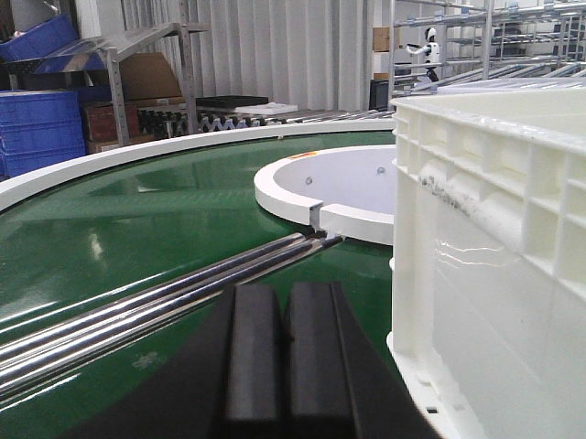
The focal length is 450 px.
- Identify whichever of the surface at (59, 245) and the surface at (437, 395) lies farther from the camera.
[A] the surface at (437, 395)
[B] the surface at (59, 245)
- B
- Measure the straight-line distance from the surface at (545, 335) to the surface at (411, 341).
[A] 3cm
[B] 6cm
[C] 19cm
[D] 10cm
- C
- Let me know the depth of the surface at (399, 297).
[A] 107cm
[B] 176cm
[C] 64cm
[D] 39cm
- D
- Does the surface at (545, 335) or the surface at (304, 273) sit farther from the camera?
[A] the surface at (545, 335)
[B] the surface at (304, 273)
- B
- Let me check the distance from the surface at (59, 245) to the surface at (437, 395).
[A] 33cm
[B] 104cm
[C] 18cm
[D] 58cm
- D
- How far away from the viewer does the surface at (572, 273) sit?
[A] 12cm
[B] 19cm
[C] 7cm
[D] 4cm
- B
